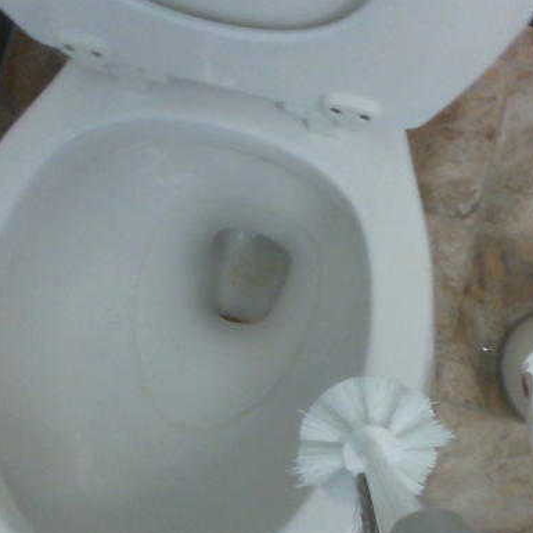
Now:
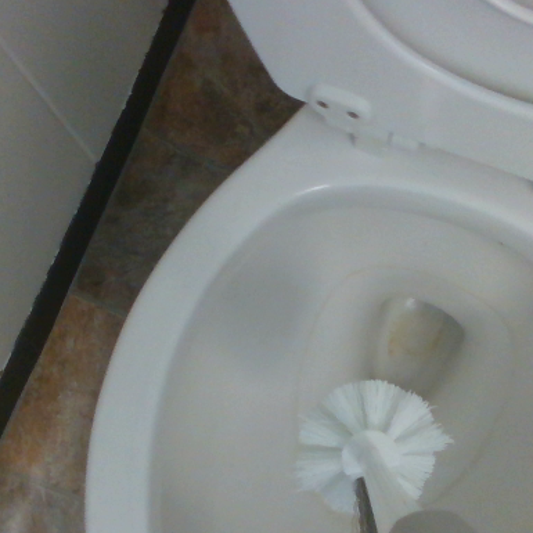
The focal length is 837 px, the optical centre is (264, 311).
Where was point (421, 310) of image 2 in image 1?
[256, 242]
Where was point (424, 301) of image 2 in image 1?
[253, 231]
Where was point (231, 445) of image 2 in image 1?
[65, 373]
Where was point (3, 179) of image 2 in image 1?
out of view
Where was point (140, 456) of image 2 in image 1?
out of view
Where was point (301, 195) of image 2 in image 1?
[78, 136]
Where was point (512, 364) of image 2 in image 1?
[317, 272]
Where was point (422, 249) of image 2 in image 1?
[218, 177]
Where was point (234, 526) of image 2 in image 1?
[74, 444]
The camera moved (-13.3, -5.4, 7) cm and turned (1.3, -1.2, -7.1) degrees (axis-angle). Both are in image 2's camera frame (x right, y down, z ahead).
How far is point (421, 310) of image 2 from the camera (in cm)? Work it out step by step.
Match in image 1: (256, 242)
Lens distortion: small
Corrected for the turn = (256, 242) rotated by (-1.3, 1.2, 7.1) degrees = (281, 262)
Shift in x = 281 − 421 = -140 px
Pixels from centre = 281 − 264 = 17 px
Depth = (focal length × move right − pixels from centre × move ahead) / shift = (837 × (-13.3) − 17 × 7) / (-140) = (-11132.1 − 119) / (-140) = -11251.1 / (-140) = 80.4 cm
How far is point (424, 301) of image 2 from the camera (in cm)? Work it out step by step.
Match in image 1: (253, 231)
Lens distortion: small
Corrected for the turn = (253, 231) rotated by (-1.3, 1.2, 7.1) degrees = (279, 250)
Shift in x = 279 − 424 = -145 px
Pixels from centre = 279 − 264 = 15 px
Depth = (focal length × move right − pixels from centre × move ahead) / shift = (837 × (-13.3) − 15 × 7) / (-145) = (-11132.1 − 105) / (-145) = -11237.1 / (-145) = 77.5 cm
